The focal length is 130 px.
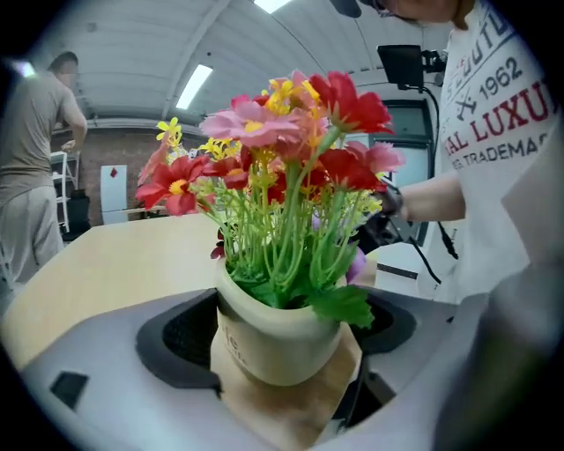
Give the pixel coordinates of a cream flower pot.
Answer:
(264, 343)

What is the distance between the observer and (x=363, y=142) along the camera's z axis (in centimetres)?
182.8

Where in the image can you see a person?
[35,177]
